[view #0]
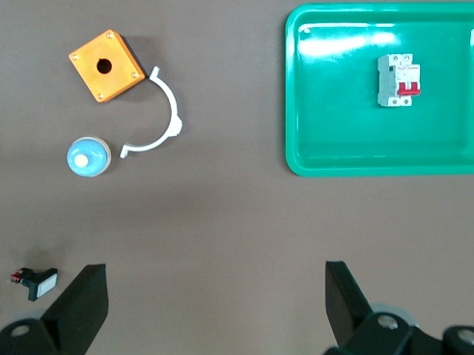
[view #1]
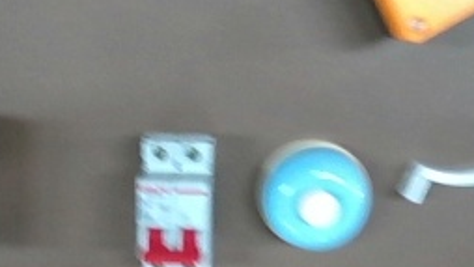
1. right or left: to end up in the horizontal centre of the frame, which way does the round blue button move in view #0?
right
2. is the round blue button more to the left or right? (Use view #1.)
right
